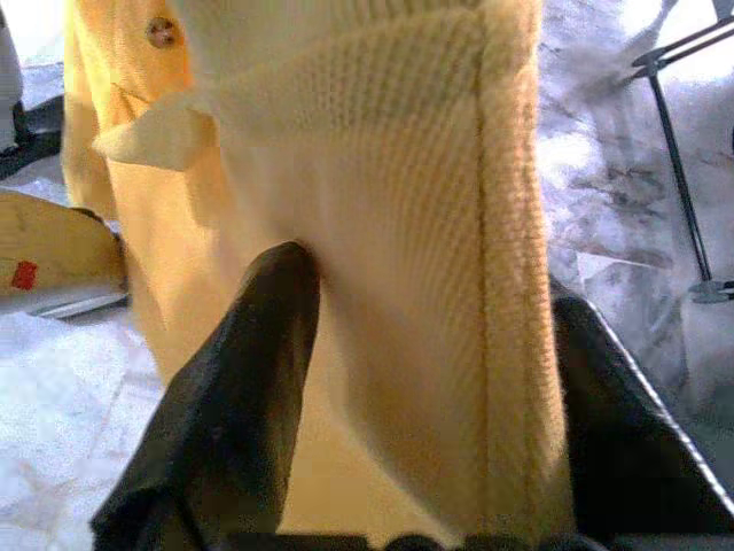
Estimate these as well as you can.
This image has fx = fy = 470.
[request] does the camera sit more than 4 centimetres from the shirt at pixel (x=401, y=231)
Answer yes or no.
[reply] Yes
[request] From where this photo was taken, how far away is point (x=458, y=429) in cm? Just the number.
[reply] 7
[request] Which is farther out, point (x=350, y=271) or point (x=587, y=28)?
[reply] point (x=587, y=28)
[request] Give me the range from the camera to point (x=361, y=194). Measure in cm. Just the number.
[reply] 7
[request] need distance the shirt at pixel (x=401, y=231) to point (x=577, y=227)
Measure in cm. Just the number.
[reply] 105
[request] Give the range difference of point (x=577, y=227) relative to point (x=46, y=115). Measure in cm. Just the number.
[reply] 36
